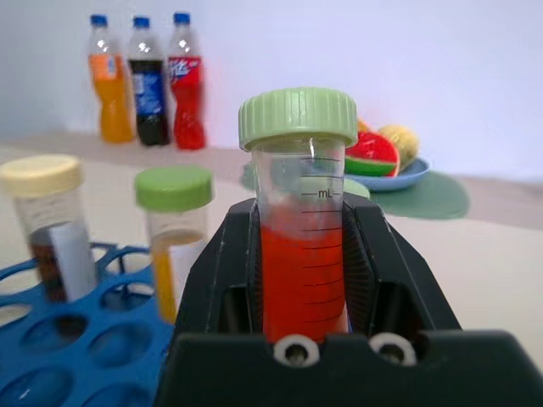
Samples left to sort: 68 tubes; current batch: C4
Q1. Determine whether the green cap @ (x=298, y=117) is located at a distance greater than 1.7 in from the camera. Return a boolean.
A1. True

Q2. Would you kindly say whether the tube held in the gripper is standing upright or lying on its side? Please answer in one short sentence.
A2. The tube in the gripper is standing upright.

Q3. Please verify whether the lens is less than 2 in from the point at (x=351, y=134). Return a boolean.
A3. False

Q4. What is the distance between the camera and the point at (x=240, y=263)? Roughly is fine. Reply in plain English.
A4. Maybe 3 in.

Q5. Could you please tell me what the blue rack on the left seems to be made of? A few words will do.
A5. It seems to be plastic.

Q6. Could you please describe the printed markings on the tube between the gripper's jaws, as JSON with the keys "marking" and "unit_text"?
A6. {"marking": "horizontal graduation lines", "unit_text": "mL"}

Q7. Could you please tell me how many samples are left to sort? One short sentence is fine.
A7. There are 68 tubes left to sort.

